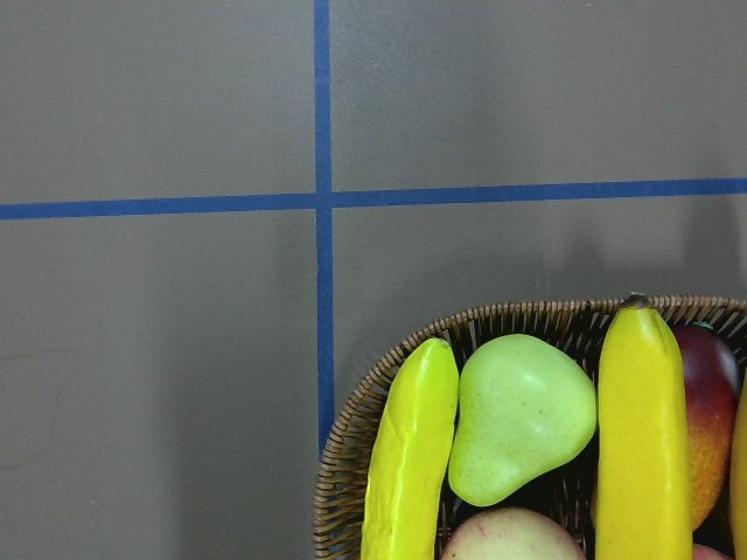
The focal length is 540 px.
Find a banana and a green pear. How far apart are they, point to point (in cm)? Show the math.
Banana: at (644, 452), depth ≈ 23.8 cm
Green pear: at (528, 399), depth ≈ 25.3 cm
Offset across the image ≈ 5.1 cm
Depth offset = 25.3 - 23.8 = 1.5 cm
Total distance = √(offset across the image² + depth offset²) = √(5.1² + 1.5²) = 5.3 cm
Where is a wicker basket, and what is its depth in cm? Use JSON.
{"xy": [574, 326], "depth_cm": 30.4}
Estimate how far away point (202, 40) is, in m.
0.356
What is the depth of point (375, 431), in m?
0.308
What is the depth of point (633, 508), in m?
0.237
